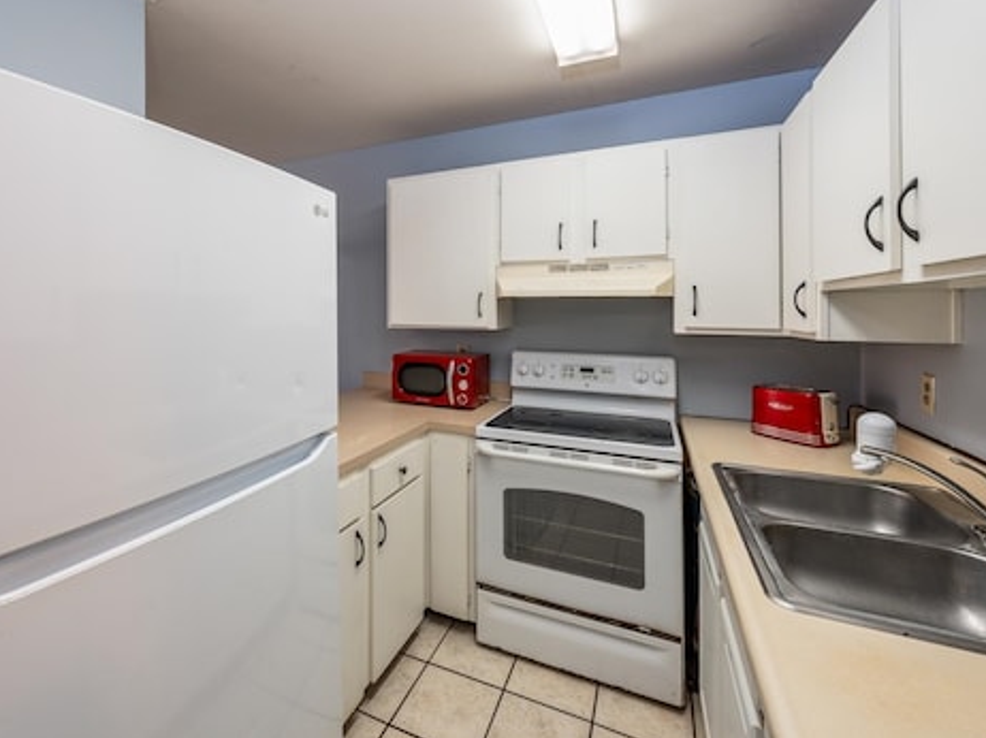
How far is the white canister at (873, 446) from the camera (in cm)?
146.5
